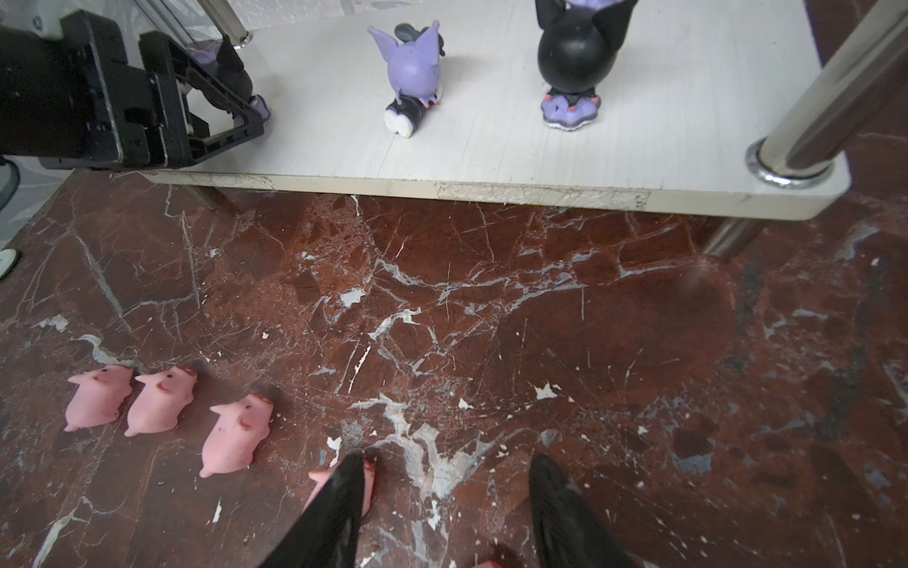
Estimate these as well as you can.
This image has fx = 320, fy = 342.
**Question:** Using a heat-style depth colormap where near is light and far is dark, would the black figurine @ (584, 26) or the endmost pig @ (92, 409) be the lighter patch? Answer the endmost pig @ (92, 409) or the black figurine @ (584, 26).
**Answer:** The black figurine

**Question:** If you push the endmost pig @ (92, 409) sideways from its right side, as seen from the camera, does it move away from the gripper or toward the gripper?
**Answer:** Away from the gripper

**Question:** Seen from the reverse side of a transparent slide of this photo, which side of the purple figurine @ (414, 69) is the endmost pig @ (92, 409) on: left or right?
**Answer:** Right

**Question:** An arrow in the image starts at the purple figurine @ (414, 69) and ends at the pink pig @ (241, 429). Ignoring vertical movement, which way does it point, left or right?
**Answer:** Left

**Question:** If the black figurine @ (584, 26) gets picked up only if it is not closer to the camera than the endmost pig @ (92, 409), does the black figurine @ (584, 26) get picked up?
**Answer:** No

**Question:** If this photo were flipped left-to-right, on which side would the pink pig @ (241, 429) appear, right or left?
**Answer:** Right

